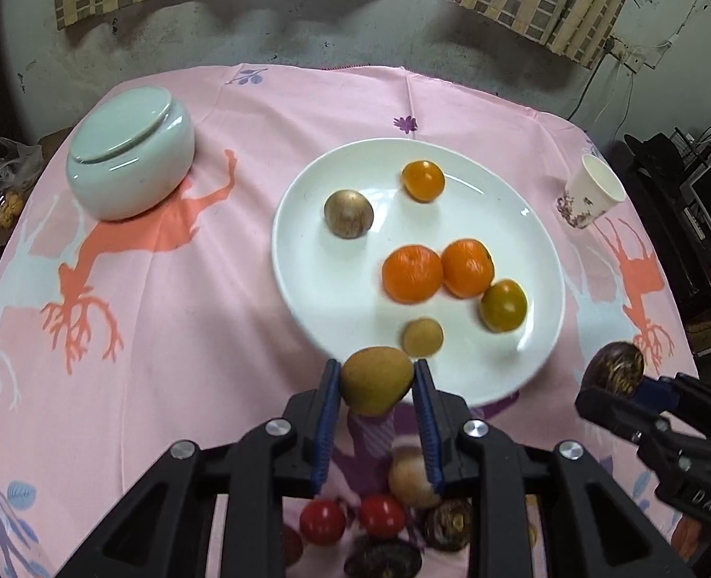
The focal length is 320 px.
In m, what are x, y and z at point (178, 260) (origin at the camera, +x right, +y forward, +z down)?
(-0.145, 0.232, -0.023)

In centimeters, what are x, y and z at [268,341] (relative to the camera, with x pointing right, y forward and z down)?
(-6.1, 21.8, 3.7)

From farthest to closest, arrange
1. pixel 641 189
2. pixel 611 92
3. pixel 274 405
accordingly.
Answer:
pixel 641 189
pixel 611 92
pixel 274 405

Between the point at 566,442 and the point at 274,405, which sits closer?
the point at 566,442

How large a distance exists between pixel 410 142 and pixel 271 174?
144mm

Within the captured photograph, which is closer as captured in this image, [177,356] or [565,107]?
[177,356]

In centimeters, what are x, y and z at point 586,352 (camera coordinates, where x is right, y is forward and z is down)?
(23.3, 25.7, 6.6)

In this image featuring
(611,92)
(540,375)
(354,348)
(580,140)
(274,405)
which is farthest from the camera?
(611,92)

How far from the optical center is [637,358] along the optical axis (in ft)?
0.37

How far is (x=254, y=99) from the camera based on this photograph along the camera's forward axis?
0.32 metres

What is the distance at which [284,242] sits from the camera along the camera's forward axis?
22.9 cm

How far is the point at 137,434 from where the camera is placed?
169mm

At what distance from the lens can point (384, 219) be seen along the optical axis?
281mm

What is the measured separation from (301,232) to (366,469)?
18.2 cm

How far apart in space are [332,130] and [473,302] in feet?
0.76

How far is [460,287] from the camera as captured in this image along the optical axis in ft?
0.76

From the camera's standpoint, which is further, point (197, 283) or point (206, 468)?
point (197, 283)

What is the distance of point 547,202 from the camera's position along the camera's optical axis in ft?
1.13

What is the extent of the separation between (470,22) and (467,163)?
0.71 m

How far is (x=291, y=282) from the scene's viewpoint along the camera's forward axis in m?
0.21

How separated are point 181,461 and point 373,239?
230mm

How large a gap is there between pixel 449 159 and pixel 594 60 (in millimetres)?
798

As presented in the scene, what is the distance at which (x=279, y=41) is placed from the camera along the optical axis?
2.185 feet
